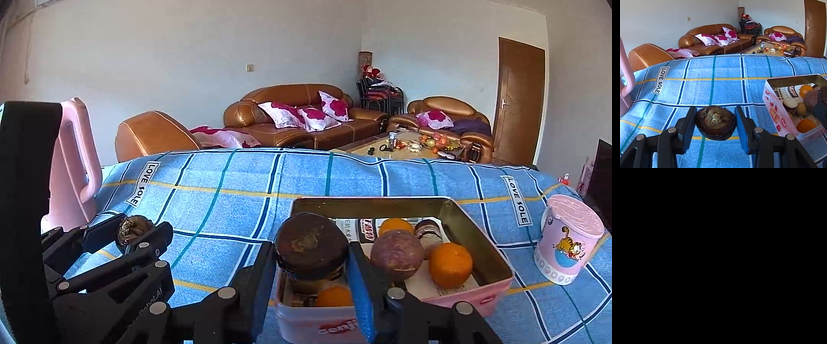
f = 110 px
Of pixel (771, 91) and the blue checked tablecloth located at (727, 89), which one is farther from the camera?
the blue checked tablecloth located at (727, 89)
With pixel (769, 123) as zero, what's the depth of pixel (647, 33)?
140.8 centimeters
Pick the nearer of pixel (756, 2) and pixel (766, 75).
pixel (766, 75)
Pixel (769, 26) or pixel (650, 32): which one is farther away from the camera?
pixel (769, 26)
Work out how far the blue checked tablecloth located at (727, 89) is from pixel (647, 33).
220.9 centimeters
